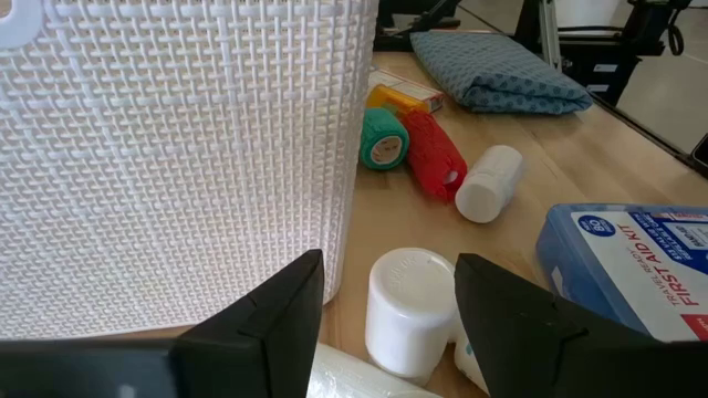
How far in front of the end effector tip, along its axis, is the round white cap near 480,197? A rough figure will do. 173 millimetres
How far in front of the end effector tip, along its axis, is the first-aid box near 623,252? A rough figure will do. 91 millimetres
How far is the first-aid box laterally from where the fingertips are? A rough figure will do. 147 millimetres to the right
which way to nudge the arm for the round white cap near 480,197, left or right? right
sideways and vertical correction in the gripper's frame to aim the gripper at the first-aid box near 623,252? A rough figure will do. 147 millimetres to the right; 44 millimetres down
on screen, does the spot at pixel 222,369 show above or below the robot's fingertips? below
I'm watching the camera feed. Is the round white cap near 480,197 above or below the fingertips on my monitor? above
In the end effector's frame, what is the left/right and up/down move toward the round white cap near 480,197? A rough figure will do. 88 millimetres to the right; 38 millimetres down
